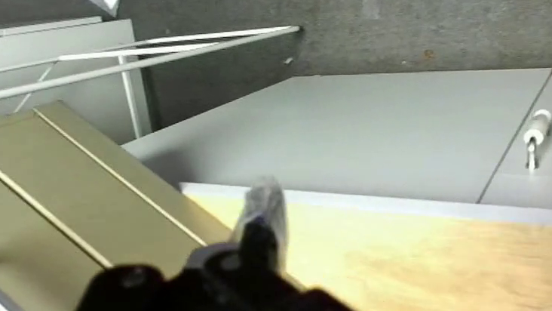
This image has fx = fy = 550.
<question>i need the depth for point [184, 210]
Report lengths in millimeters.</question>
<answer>~583 mm</answer>
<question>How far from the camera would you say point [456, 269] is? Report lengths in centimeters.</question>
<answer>~45.6 cm</answer>
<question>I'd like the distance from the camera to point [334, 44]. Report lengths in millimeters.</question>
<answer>~1374 mm</answer>
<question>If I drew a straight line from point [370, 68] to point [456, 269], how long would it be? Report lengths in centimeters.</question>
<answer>~94.0 cm</answer>
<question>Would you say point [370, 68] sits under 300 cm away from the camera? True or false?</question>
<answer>True</answer>
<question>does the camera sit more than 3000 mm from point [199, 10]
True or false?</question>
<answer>False</answer>
